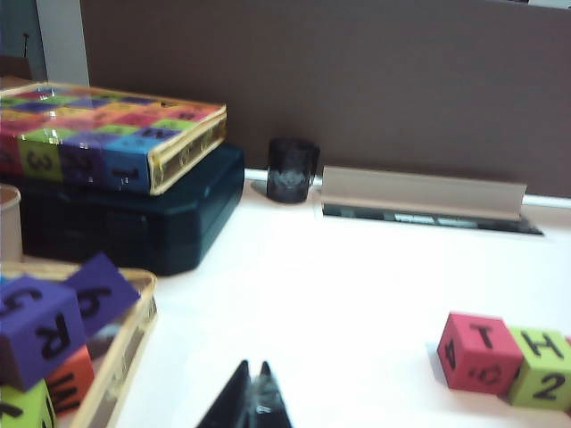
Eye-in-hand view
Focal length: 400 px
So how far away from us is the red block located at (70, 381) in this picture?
0.297 m.
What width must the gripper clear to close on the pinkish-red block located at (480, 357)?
0.076 m.
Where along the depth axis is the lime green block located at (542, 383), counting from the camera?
0.340 m.
